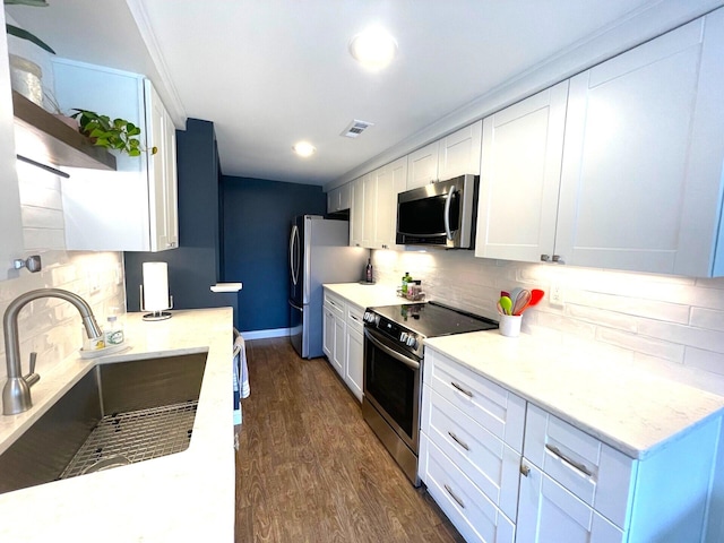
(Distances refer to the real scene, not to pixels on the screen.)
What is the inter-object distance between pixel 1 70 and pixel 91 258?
1.26 m

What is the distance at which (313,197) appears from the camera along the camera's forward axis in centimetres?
453

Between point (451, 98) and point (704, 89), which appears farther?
point (451, 98)

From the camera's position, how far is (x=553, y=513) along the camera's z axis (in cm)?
107

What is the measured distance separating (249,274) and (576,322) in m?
3.86

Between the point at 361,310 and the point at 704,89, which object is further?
the point at 361,310

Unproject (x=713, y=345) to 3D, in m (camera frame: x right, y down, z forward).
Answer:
(1.35, 0.28, 1.13)

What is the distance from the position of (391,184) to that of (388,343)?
1.47m

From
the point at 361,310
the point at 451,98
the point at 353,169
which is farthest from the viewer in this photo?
the point at 353,169

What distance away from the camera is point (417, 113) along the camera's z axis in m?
1.95

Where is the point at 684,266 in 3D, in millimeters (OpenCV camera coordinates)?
(1103, -17, 1008)

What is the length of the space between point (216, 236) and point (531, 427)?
2.28m

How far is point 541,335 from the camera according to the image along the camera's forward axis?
173 centimetres

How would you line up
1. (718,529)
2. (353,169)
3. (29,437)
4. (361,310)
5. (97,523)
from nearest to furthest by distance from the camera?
(97,523) → (29,437) → (718,529) → (361,310) → (353,169)

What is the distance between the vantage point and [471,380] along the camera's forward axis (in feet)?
4.58

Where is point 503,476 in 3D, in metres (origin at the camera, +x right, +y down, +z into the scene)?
(0.60, 0.86, 1.24)

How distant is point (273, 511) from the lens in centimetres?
164

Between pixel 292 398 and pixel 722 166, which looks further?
pixel 292 398

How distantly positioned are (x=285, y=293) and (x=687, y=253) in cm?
416

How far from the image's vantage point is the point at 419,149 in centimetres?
235

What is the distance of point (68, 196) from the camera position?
1338 mm

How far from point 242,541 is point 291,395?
139 centimetres

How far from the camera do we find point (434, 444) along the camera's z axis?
1652mm
